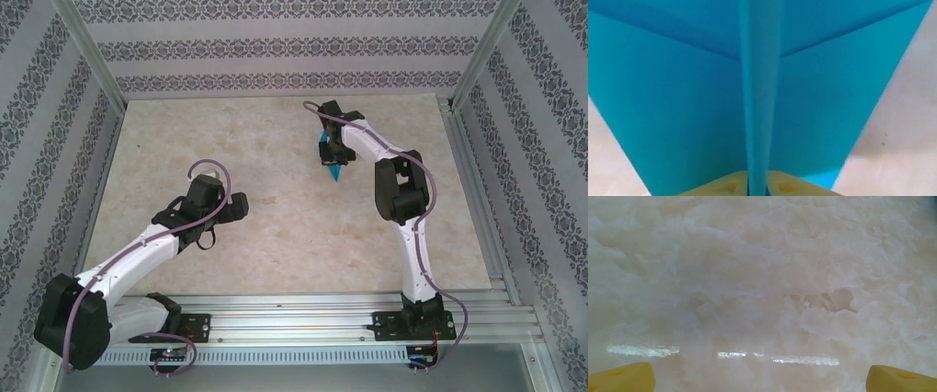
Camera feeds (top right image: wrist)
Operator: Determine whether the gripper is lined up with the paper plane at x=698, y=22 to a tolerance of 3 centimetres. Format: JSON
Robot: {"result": false}
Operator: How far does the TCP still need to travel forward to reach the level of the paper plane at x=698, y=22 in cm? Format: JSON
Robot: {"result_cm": 1.2}
